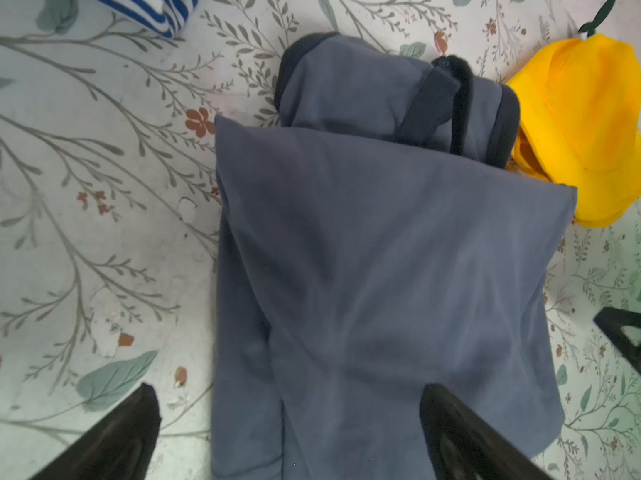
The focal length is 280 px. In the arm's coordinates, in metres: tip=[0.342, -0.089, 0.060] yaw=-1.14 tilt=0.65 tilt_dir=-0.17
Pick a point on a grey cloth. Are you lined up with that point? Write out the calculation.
Grey cloth: pixel (388, 246)
Going straight down, the gripper lands at: (252, 354)
Offset right in the image ≈ 0.061 m
Offset up in the image ≈ 0.051 m
Image right, in the arm's axes = (cos(yaw), sin(yaw)) = (cos(-1.14), sin(-1.14)) = (0.418, -0.909)
Image up, in the arm's axes = (-sin(yaw), cos(yaw)) = (0.909, 0.418)
Move = offset right * image right + offset up * image up = 0.061 * (0.418, -0.909) + 0.051 * (0.909, 0.418) = (0.072, -0.034) m
Goal = tip + move = (0.342, -0.089) + (0.072, -0.034) = (0.414, -0.123) m
Distance to move = sqrt(0.072^2 + (-0.034)^2) = 0.080 m
Lined up (within 0.02 m)? 0.080 >= 0.02, so no
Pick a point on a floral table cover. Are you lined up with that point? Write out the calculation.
Floral table cover: pixel (69, 201)
Going straight down, the gripper lands at: (252, 354)
Offset right in the image ≈ -0.077 m
Offset up in the image ≈ 0.069 m
Image right, in the arm's axes = (cos(yaw), sin(yaw)) = (cos(-1.14), sin(-1.14)) = (0.418, -0.909)
Image up, in the arm's axes = (-sin(yaw), cos(yaw)) = (0.909, 0.418)
Move = offset right * image right + offset up * image up = -0.077 * (0.418, -0.909) + 0.069 * (0.909, 0.418) = (0.031, 0.099) m
Goal = tip + move = (0.342, -0.089) + (0.031, 0.099) = (0.373, 0.010) m
Distance to move = sqrt(0.031^2 + 0.099^2) = 0.104 m
Lined up (within 0.02 m)? 0.104 >= 0.02, so no
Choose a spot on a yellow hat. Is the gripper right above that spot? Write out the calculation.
Yellow hat: pixel (579, 146)
Going straight down, the gripper lands at: (252, 354)
Offset right in the image ≈ 0.309 m
Offset up in the image ≈ 0.143 m
Image right, in the arm's axes = (cos(yaw), sin(yaw)) = (cos(-1.14), sin(-1.14)) = (0.418, -0.909)
Image up, in the arm's axes = (-sin(yaw), cos(yaw)) = (0.909, 0.418)
Move = offset right * image right + offset up * image up = 0.309 * (0.418, -0.909) + 0.143 * (0.909, 0.418) = (0.259, -0.221) m
Goal = tip + move = (0.342, -0.089) + (0.259, -0.221) = (0.601, -0.310) m
Distance to move = sqrt(0.259^2 + (-0.221)^2) = 0.340 m
Lined up (within 0.02 m)? 0.340 >= 0.02, so no
